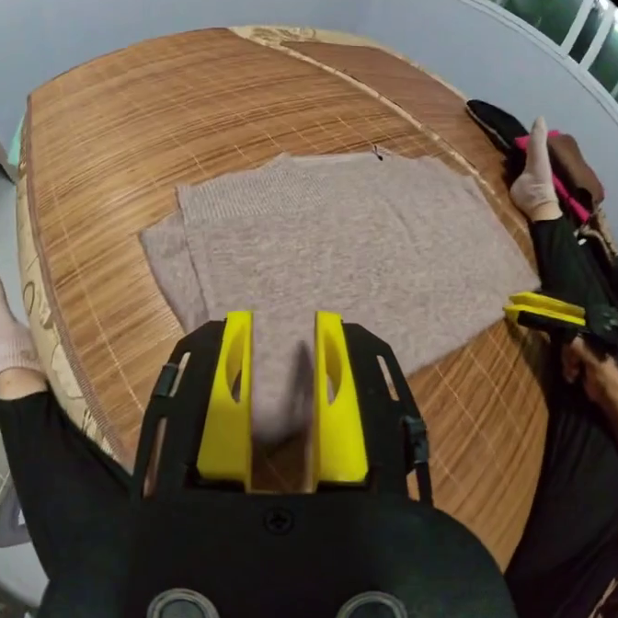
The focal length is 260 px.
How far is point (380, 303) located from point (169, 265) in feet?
0.907

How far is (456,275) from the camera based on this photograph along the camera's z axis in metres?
0.418

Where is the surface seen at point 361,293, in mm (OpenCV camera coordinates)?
(70, -20, 340)

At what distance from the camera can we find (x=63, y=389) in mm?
221

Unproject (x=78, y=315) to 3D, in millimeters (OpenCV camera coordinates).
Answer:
(-290, 6, 247)

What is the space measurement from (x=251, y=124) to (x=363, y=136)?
0.259 meters

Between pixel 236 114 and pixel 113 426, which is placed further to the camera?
pixel 236 114

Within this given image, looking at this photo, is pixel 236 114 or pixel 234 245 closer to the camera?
pixel 234 245

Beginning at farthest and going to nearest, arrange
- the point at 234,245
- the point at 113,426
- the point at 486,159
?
the point at 486,159 → the point at 234,245 → the point at 113,426

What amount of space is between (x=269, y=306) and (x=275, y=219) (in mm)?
139

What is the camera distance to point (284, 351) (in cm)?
28.6

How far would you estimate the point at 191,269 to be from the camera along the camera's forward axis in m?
0.297

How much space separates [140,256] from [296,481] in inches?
13.53

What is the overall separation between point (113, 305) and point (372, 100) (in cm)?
87.8

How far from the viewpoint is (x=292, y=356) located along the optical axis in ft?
0.940

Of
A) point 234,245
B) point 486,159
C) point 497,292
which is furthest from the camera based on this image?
point 486,159

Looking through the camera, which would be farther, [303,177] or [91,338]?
[303,177]

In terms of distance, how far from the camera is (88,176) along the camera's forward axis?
0.324 meters

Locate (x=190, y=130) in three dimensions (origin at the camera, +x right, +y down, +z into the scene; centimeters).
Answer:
(-22.8, -36.6, 41.8)

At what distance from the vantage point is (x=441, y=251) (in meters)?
0.428

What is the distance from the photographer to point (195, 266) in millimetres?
297

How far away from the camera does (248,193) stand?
37.0 cm

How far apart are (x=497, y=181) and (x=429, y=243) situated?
0.560 metres
